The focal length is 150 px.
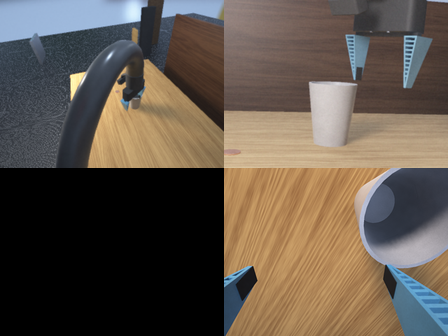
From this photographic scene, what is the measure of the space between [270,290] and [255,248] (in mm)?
73

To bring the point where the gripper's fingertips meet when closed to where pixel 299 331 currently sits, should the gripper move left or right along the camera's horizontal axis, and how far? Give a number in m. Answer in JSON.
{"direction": "left", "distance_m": 0.057}

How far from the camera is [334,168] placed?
16.9cm

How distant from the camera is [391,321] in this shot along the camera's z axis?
27.9cm

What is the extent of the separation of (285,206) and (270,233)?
41 mm

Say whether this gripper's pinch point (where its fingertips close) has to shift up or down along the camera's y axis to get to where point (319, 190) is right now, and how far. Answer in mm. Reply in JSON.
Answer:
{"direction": "up", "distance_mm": 89}

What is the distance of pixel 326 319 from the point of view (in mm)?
269

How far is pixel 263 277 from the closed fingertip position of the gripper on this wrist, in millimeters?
152

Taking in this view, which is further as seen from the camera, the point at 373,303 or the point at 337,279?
the point at 373,303

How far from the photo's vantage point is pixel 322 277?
23.0 centimetres

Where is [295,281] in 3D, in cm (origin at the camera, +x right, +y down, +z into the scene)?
(-6.3, 4.6, 23.1)

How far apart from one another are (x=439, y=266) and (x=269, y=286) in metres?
0.268

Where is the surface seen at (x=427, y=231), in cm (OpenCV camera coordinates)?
(8.0, -1.8, 13.0)

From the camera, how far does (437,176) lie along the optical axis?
104 mm

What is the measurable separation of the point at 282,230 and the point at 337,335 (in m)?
0.224

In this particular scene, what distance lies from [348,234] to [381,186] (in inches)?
2.74

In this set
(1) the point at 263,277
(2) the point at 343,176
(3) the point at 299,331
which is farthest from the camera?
(3) the point at 299,331

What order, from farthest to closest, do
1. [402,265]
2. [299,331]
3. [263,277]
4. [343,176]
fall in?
[299,331] → [263,277] → [343,176] → [402,265]

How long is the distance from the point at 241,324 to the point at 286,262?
0.154m

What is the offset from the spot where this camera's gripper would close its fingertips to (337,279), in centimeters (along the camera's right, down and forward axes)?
(1.5, 2.7, 12.2)

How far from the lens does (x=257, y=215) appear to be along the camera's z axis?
0.187 meters

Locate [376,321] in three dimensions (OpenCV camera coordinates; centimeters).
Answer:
(7.6, 12.9, 27.7)

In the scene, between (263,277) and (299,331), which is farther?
(299,331)

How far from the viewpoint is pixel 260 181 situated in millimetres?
171

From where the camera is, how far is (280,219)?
19.0 cm

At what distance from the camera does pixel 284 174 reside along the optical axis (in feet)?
0.556

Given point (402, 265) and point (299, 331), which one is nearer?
point (402, 265)
